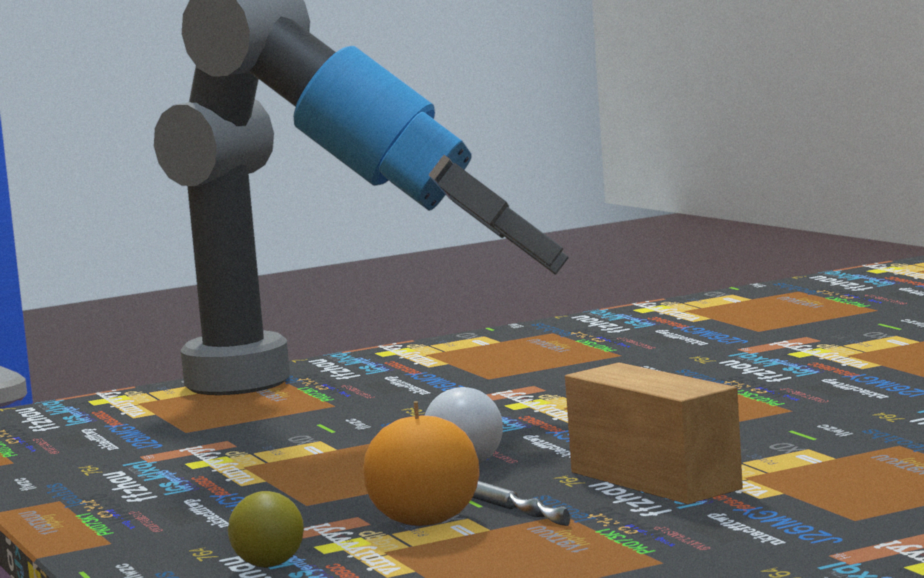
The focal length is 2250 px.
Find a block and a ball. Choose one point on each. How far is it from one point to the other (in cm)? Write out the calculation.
Block: at (655, 432), depth: about 134.9 cm
Ball: at (266, 529), depth: about 125.3 cm
Offset in the image plane: about 23.0 cm
Depth offset = 134.9 - 125.3 = 9.6 cm
Total distance = sqrt(offset in the image plane^2 + depth offset^2) = sqrt(23.0^2 + 9.6^2) = 24.9 cm
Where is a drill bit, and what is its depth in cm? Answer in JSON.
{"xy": [522, 505], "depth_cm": 133.8}
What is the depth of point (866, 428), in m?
1.479
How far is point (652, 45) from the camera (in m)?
6.688
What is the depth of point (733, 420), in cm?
134.9
